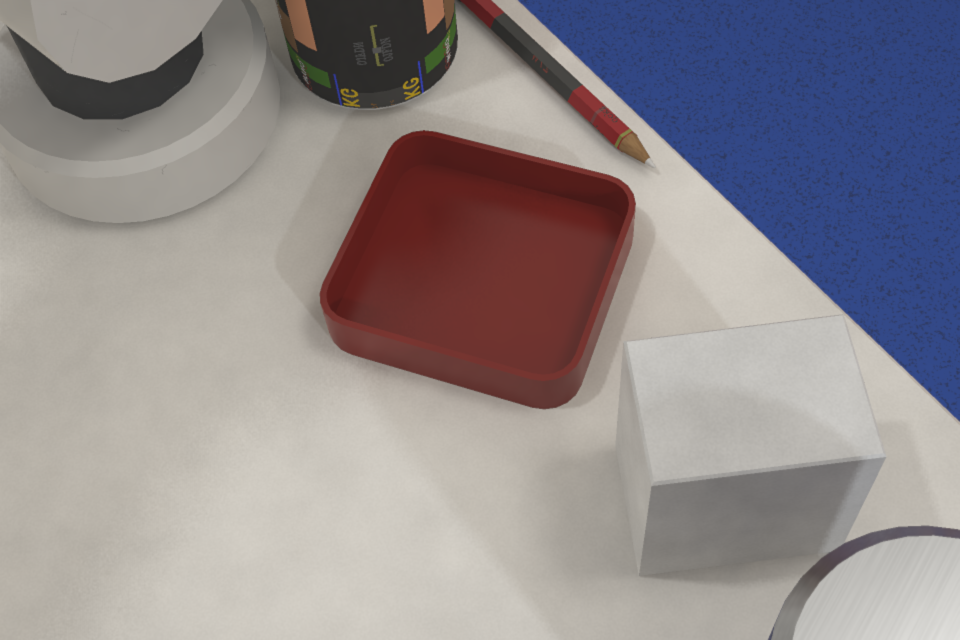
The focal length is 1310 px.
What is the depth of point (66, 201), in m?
0.471
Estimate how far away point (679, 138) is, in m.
1.298
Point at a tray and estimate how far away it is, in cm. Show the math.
Position in the image: (481, 268)
Edge pixels: (350, 226), (610, 303)
Apparent span = sqrt((610 - 350)**2 + (303 - 226)**2) = 271 px
Physical span ~ 9.3 cm
Depth = focal length * physical span / apparent span = 1310 * 9.3 / 271 = 45.0 cm
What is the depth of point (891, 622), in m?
0.278
